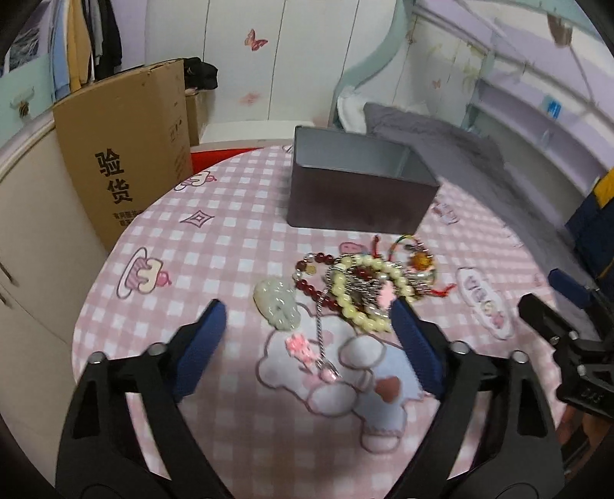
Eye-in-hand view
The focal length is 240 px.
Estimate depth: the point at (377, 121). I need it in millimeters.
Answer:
1076
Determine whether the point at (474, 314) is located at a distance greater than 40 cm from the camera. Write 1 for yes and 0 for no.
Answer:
0
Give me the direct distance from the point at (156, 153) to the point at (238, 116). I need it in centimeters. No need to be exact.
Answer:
77
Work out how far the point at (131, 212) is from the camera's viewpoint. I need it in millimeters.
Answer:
705
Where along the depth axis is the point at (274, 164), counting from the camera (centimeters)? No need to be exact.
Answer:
31
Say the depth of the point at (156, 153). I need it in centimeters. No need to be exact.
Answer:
59
